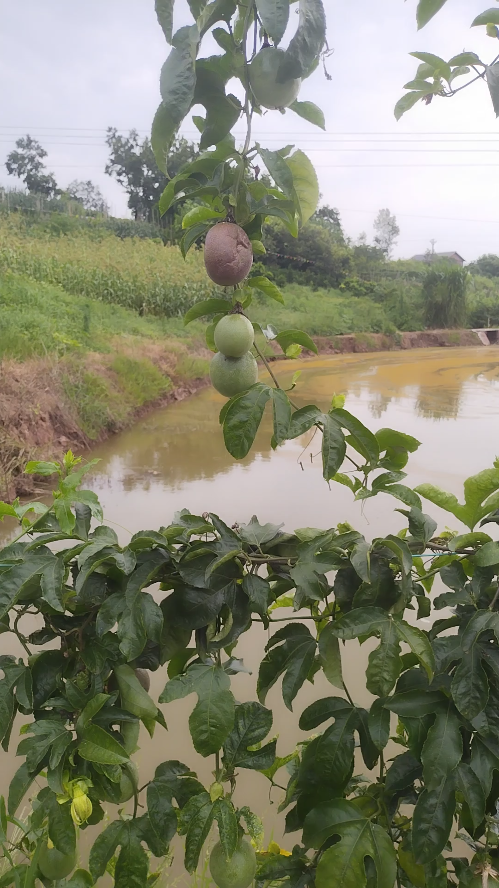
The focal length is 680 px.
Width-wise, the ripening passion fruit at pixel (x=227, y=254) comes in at 5 cm.
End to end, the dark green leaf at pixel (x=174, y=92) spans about 14 cm.
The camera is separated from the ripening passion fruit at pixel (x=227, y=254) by 66 cm.
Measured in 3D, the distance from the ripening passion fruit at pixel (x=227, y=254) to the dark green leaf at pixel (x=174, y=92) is 16 cm.
